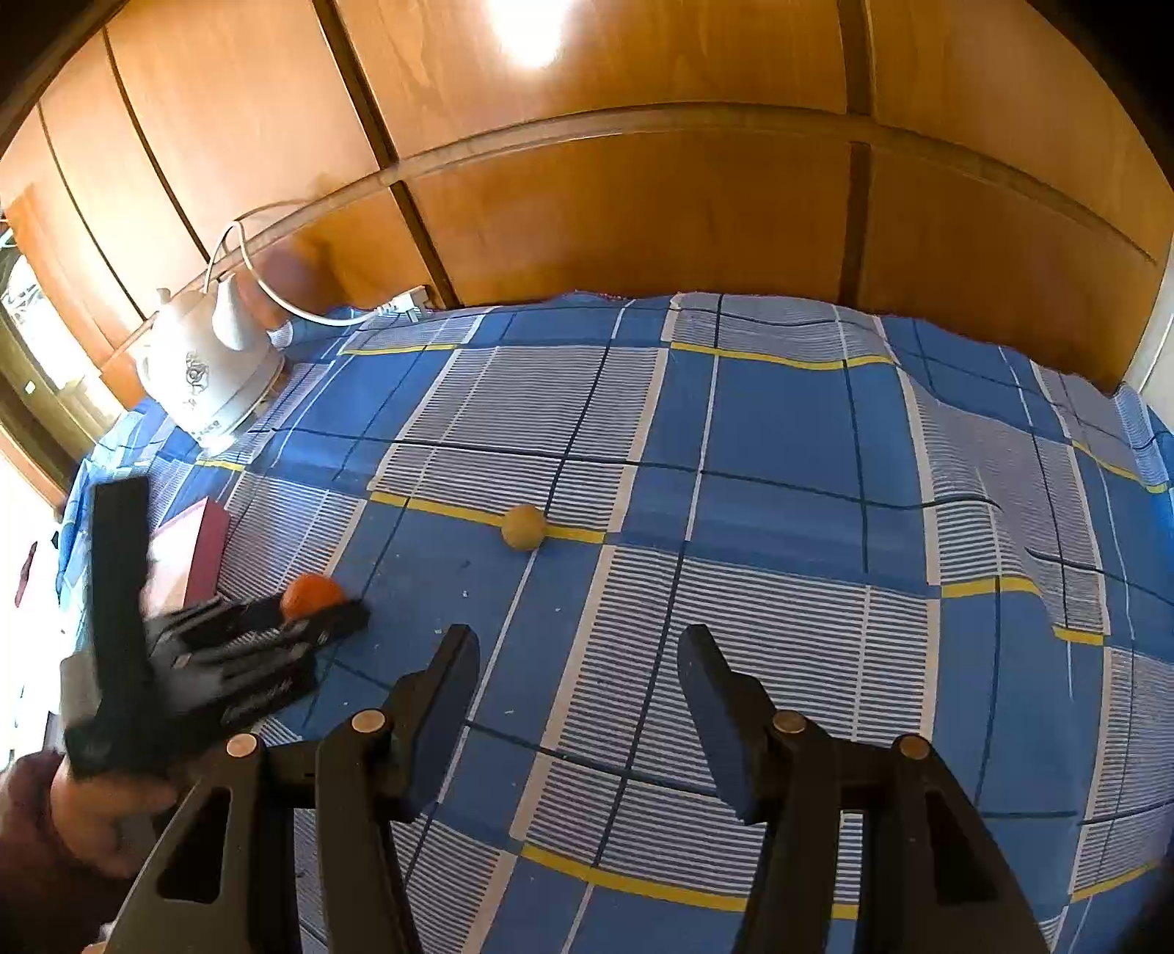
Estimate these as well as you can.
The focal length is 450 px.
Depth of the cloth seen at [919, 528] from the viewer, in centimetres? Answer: Depth: 18.8 cm.
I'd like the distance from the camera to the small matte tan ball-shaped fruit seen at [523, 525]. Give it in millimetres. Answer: Depth: 229 mm.
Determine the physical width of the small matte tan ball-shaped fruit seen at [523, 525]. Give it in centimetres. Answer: Somewhere near 2.3 cm.
